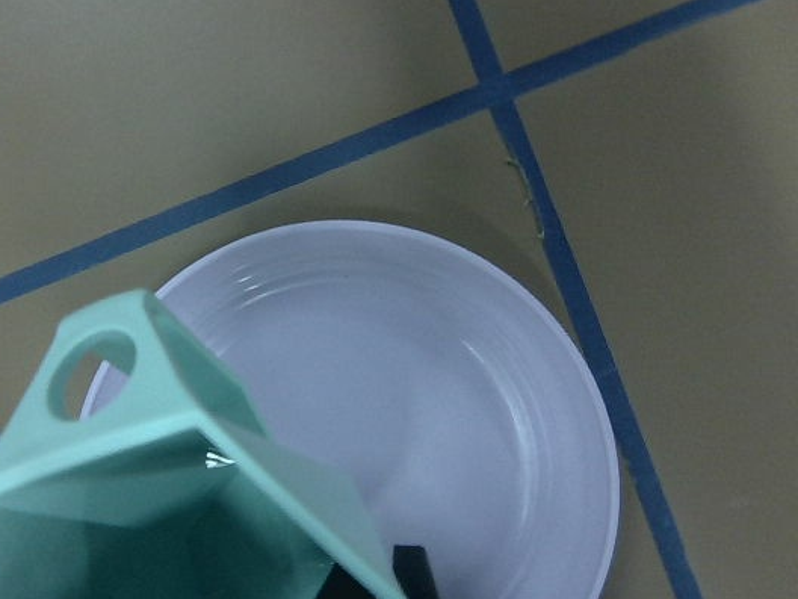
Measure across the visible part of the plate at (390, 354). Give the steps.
Physical span ≈ 17.5 cm
Edges: (270, 230), (605, 574)
Span in pixels = √((605 - 270)² + (574 - 230)²) = 480 px
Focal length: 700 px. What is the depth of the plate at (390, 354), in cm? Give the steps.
Distance = focal length · physical span / span in pixels = 700 · 17.5 / 480 = 25.5 cm
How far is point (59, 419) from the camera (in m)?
0.174
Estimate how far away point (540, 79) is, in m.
0.268
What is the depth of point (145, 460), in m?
0.187
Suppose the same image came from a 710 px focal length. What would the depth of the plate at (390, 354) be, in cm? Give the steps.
Distance = focal length · physical span / span in pixels = 710 · 17.5 / 480 = 25.9 cm
